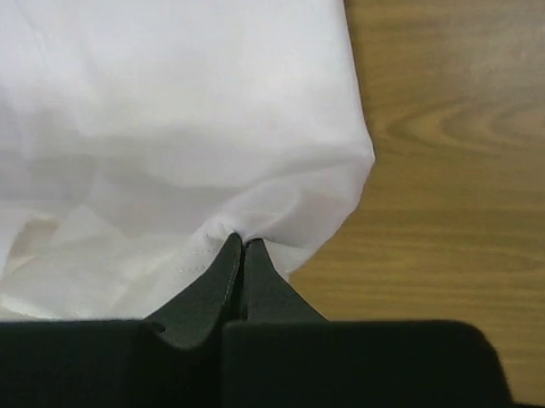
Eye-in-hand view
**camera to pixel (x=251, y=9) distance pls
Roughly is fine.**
~0.17 meters.

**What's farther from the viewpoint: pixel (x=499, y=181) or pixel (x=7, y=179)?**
Pixel (x=7, y=179).

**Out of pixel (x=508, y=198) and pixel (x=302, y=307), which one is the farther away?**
Pixel (x=508, y=198).

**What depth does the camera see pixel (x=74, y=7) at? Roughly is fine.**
~0.19 meters.

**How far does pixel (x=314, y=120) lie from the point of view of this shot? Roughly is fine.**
~0.19 meters.

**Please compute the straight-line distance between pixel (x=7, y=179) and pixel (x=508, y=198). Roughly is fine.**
~0.26 meters.

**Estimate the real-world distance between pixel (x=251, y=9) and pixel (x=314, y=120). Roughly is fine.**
~0.05 meters.

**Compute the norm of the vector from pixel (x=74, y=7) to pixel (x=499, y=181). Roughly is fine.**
~0.20 meters.

